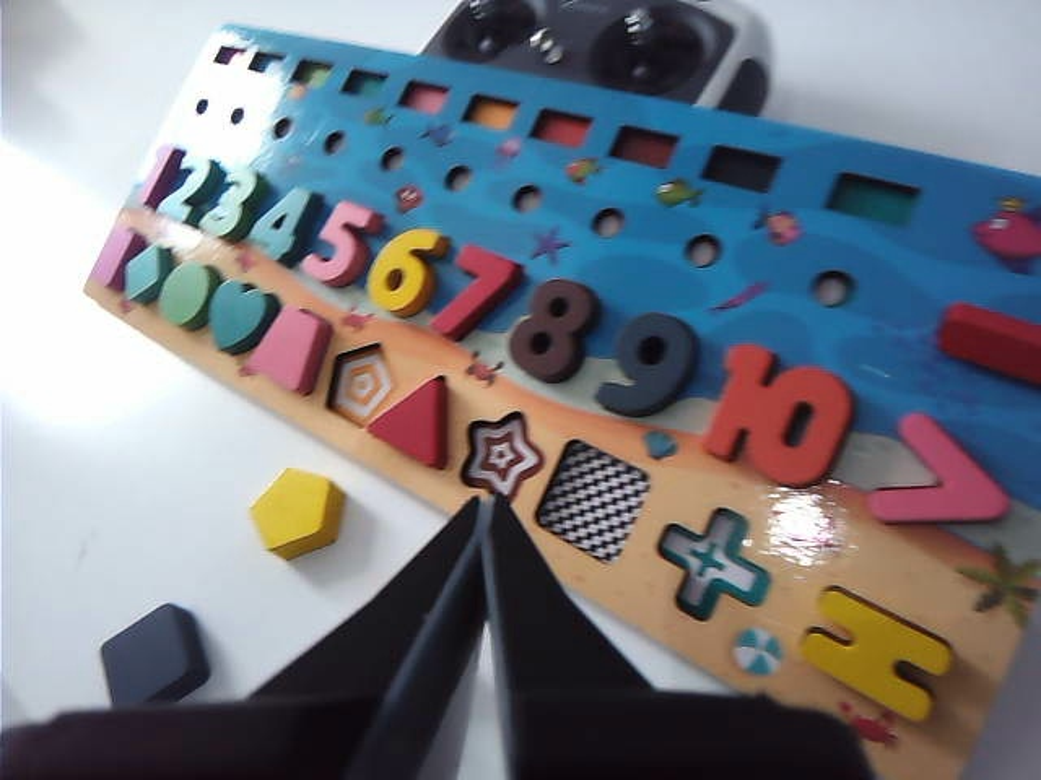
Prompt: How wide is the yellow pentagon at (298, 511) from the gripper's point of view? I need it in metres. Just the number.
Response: 0.034

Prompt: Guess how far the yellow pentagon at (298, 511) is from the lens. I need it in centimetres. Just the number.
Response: 28.8

